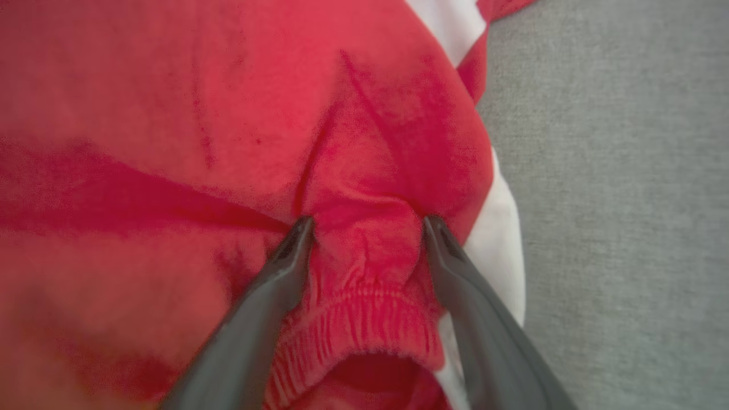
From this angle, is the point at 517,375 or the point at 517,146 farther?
the point at 517,146

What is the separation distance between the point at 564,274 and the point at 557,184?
0.03 meters

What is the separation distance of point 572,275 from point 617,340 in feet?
0.07

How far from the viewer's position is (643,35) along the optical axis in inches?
3.62

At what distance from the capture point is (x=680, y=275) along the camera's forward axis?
0.08m

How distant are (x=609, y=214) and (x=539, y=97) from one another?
47mm

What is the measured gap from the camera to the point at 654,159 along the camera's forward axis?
0.09 metres

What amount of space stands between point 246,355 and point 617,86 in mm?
139

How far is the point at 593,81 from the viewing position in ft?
0.31

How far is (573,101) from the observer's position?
0.10m

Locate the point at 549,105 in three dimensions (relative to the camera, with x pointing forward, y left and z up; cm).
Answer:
(9.7, -6.4, 4.0)

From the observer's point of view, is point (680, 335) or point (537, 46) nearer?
point (680, 335)

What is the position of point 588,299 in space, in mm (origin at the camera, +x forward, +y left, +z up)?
(85, -68, -25)

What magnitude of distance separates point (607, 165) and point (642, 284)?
38mm

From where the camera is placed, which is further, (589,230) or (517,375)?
(589,230)

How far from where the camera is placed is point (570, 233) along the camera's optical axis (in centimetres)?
8.9

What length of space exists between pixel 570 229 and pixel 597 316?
2.8 centimetres

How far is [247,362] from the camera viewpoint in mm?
61

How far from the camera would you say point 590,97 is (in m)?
0.09

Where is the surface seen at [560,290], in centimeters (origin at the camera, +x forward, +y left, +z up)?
(8.7, -6.1, -2.3)

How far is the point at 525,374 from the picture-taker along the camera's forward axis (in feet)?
0.19
